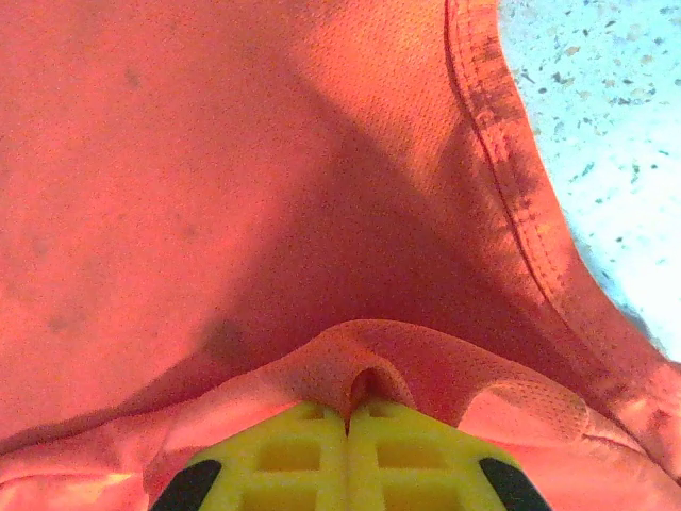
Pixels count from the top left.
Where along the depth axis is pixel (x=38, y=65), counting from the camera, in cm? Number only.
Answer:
15.9
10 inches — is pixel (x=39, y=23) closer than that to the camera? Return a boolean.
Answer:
true
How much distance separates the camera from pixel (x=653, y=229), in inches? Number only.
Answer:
4.8
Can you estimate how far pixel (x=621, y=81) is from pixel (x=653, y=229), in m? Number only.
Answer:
0.044
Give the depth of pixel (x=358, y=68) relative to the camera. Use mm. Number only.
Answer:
129
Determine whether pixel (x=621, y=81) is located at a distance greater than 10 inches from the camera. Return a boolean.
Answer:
false
